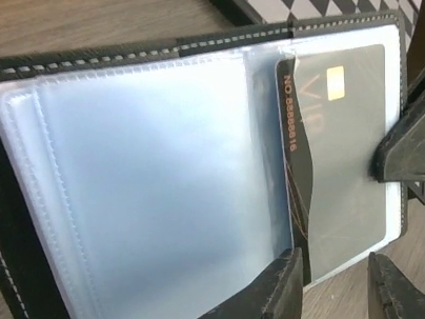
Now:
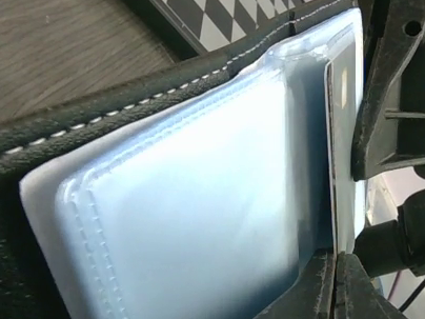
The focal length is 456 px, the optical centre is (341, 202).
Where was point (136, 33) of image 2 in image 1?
hidden
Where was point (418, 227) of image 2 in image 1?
out of view
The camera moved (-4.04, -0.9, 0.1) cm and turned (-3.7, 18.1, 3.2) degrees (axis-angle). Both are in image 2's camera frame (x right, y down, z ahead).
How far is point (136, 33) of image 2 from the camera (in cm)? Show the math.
Same point in image 1: hidden, so can't triangulate
Depth by eye ≈ 30.5 cm
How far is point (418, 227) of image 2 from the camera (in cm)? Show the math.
Same point in image 1: out of view, so can't triangulate
Depth by eye ≈ 51.2 cm
